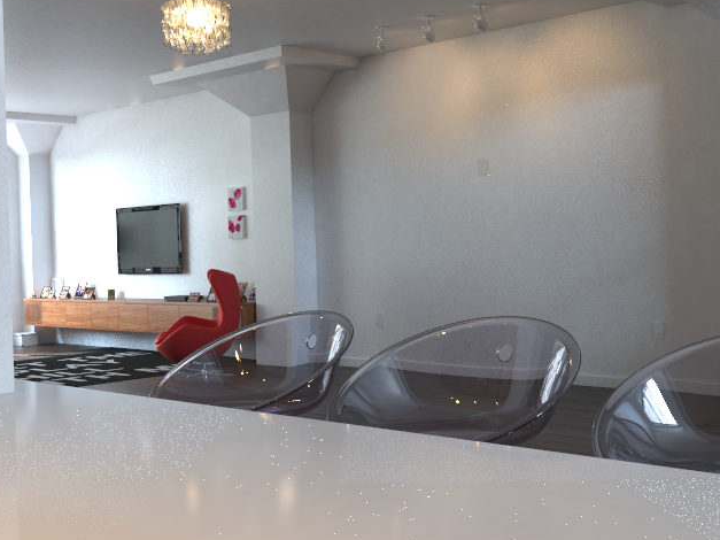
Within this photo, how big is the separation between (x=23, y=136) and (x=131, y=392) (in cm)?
596

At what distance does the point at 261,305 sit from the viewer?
1048 cm

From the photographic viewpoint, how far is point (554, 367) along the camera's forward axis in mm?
2080

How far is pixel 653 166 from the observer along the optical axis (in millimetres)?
7672

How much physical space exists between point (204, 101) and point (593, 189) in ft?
16.9

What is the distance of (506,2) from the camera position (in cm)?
766

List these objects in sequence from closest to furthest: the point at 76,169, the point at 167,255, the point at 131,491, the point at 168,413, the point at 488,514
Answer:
the point at 488,514 → the point at 131,491 → the point at 168,413 → the point at 167,255 → the point at 76,169

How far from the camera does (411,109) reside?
30.7 feet

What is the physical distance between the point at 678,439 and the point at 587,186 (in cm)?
650

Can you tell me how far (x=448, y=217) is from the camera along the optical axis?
29.8ft

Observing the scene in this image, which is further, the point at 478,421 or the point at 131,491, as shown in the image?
the point at 478,421

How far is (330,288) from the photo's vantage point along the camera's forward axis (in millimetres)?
10197

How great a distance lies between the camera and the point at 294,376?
2.66m

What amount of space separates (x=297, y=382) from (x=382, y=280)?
705 centimetres

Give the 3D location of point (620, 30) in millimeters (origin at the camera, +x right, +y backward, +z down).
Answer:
(2028, -7818, -1863)

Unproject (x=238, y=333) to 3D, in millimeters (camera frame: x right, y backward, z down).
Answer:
(-324, -2732, 169)

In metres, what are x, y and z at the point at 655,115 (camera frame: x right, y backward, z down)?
(2.24, -7.65, -1.17)

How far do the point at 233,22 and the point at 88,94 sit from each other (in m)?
4.07

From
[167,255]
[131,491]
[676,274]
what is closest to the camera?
[131,491]

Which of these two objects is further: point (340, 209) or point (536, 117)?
point (340, 209)

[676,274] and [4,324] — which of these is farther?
[676,274]

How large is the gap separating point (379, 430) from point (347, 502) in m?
0.50

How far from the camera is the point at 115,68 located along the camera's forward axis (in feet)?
32.7
